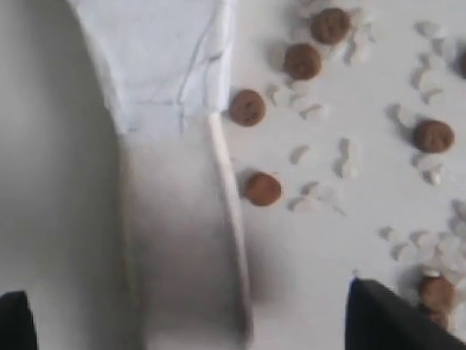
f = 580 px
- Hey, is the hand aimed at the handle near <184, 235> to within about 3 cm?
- Yes
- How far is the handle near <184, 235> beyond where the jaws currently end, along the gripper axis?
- It's 6 mm.
